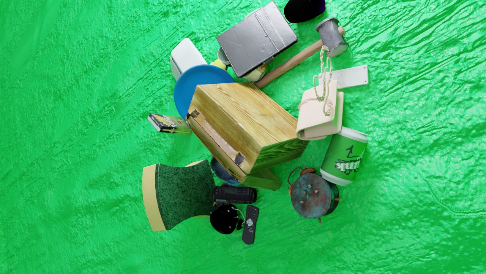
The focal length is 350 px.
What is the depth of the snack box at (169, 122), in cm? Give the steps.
Edges: (149, 122), (189, 127)
Actual size ~ 14.4 cm
Apparent size = sqrt((189 - 149)**2 + (127 - 122)**2) = 40 px
Distance = focal length * actual size / apparent size = 350 * 14.4 / 40 = 126.0 cm
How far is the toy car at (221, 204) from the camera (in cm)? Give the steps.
Edges: (223, 182), (220, 206)
Actual size ~ 7.9 cm
Apparent size = sqrt((223 - 220)**2 + (206 - 182)**2) = 24 px
Distance = focal length * actual size / apparent size = 350 * 7.9 / 24 = 115.2 cm
